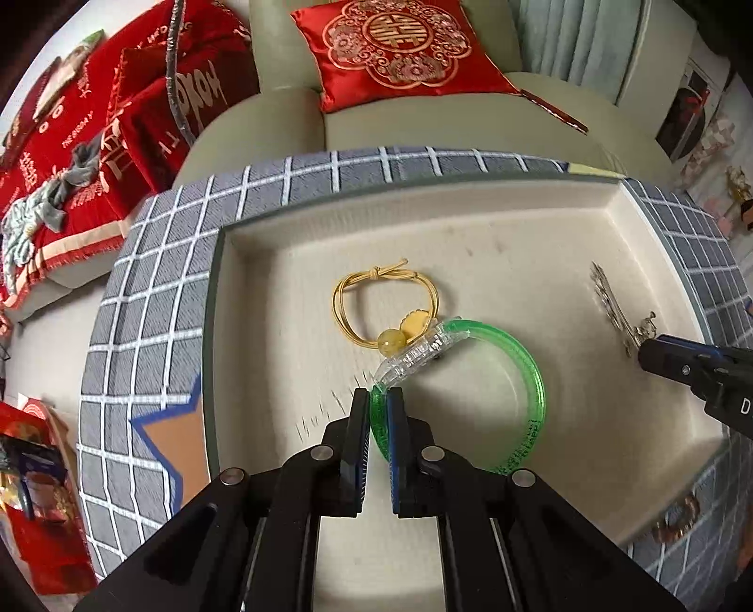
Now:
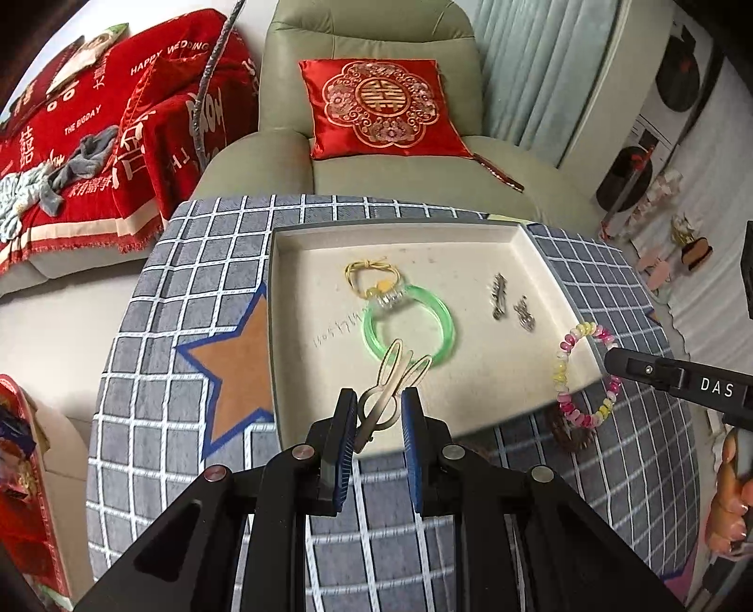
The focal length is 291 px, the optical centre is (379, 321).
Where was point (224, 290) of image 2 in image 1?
[175, 331]
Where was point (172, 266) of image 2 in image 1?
[126, 296]
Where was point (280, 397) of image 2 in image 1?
hidden
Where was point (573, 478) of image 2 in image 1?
[653, 568]
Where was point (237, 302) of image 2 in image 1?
[191, 353]
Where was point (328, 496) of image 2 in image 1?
on the gripper
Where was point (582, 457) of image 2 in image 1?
[672, 544]
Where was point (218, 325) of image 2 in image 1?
[169, 392]
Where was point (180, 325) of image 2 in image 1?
[133, 387]
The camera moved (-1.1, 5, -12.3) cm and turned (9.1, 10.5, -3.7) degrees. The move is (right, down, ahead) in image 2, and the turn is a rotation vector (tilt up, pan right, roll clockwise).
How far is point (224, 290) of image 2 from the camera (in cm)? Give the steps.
In image 1: (175, 331)
Lens distortion: too large to triangulate
Depth by eye ≈ 25.1 cm
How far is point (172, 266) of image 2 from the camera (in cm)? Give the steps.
In image 1: (126, 296)
Lens distortion: too large to triangulate
Depth by eye ≈ 25.8 cm
